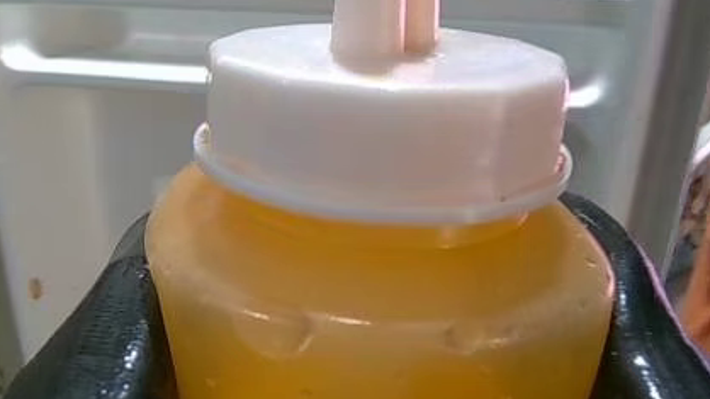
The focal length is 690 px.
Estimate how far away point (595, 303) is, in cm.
6.3
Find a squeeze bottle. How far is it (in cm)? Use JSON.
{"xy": [388, 299], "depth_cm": 5.9}
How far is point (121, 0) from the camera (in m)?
0.340
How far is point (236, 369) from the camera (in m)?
0.061
